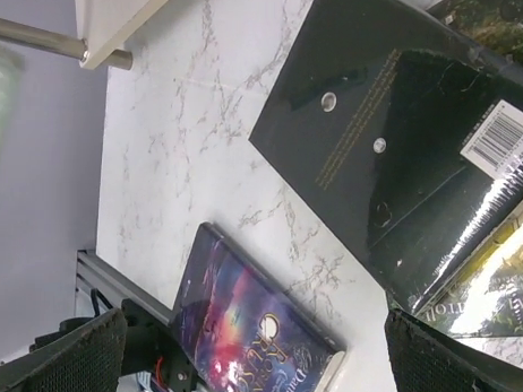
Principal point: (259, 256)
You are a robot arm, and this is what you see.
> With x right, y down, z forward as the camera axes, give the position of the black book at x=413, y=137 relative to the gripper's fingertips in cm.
(10.0, -9.7, 13.1)
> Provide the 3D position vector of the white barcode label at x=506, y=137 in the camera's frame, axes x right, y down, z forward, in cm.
(13.5, -6.5, 24.0)
